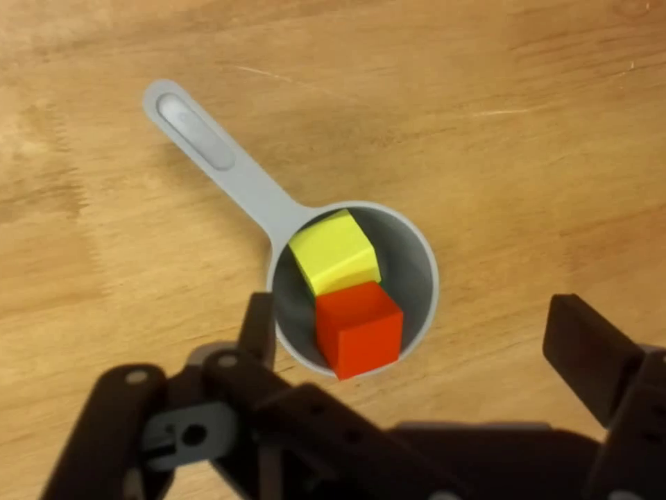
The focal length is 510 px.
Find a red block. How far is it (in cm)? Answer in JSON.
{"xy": [357, 311], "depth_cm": 23.4}
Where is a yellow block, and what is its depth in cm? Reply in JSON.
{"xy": [332, 248], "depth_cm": 24.1}
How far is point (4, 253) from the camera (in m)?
0.26
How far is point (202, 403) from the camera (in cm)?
11.1
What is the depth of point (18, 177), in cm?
25.7
